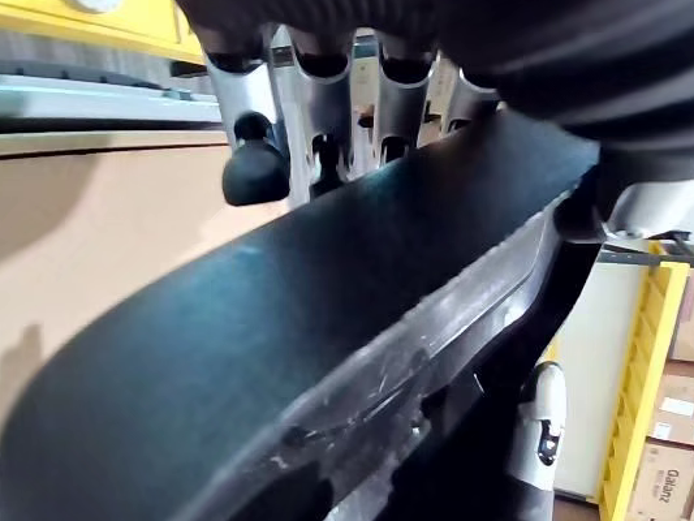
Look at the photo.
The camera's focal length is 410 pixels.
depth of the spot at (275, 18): 7.5cm
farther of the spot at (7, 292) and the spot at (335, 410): the spot at (7, 292)
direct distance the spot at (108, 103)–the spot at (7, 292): 18.0cm
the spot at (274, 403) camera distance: 6.1cm
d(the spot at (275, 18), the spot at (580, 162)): 7.6cm
